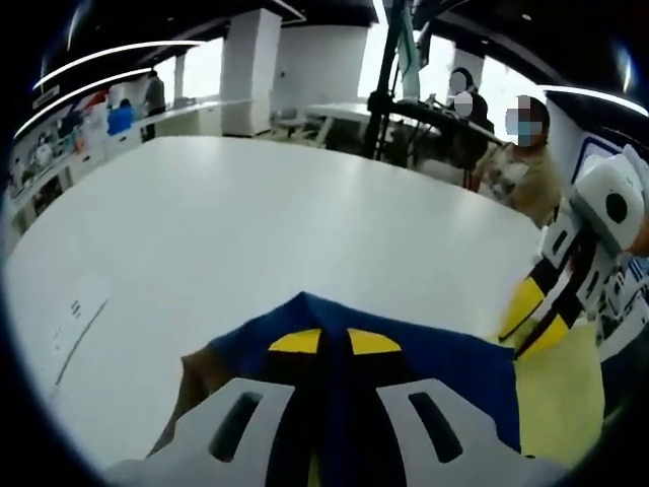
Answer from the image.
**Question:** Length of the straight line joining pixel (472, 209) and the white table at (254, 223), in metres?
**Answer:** Approximately 0.340 metres.

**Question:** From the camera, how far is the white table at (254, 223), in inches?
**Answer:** Roughly 8.1 inches from the viewpoint.

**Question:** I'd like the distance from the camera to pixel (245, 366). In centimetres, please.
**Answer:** Pixel (245, 366) sits about 9.5 centimetres away.

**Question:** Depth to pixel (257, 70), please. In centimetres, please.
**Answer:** Close to 270.5 centimetres.

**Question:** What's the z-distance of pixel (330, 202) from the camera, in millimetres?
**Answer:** It's roughly 256 millimetres from the lens.

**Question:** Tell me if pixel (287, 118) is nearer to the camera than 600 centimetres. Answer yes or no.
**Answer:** yes

